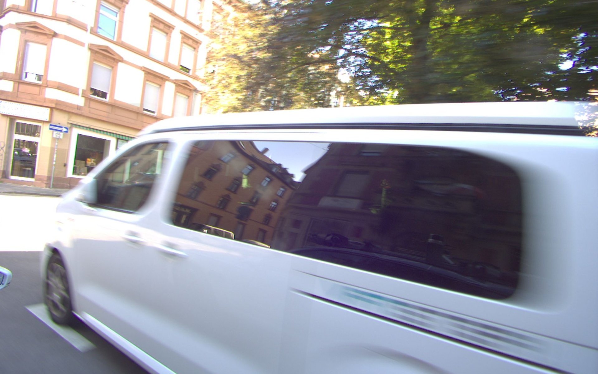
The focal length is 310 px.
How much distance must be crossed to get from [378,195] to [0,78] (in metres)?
21.0

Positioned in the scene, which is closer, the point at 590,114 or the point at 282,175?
the point at 590,114

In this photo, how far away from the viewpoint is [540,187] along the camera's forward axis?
104 cm

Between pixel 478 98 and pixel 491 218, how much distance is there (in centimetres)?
41

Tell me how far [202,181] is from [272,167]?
0.66 metres

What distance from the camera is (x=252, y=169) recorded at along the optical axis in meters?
1.70

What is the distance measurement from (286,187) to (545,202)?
1018mm

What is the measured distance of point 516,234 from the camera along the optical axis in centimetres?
101

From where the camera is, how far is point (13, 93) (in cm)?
1513

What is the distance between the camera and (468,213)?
113 cm

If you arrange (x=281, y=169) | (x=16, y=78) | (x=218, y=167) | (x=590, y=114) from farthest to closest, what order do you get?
(x=16, y=78), (x=218, y=167), (x=281, y=169), (x=590, y=114)

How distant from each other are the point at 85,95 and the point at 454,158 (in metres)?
20.1

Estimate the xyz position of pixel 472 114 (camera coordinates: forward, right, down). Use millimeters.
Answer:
(1073, 601, -271)

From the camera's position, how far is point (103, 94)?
20.6 metres

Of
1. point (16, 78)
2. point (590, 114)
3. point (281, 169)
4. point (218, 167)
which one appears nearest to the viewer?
point (590, 114)

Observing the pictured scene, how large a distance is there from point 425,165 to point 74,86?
20056mm

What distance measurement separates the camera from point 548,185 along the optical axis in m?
1.02

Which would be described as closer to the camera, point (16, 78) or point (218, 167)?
point (218, 167)

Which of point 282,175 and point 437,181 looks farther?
point 282,175

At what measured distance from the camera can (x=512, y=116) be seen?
116cm

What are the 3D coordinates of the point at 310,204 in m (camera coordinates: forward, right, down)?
(1.40, 0.05, 0.04)

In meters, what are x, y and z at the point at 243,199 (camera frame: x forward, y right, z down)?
(1.66, -0.31, 0.02)

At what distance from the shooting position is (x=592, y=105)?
106 centimetres
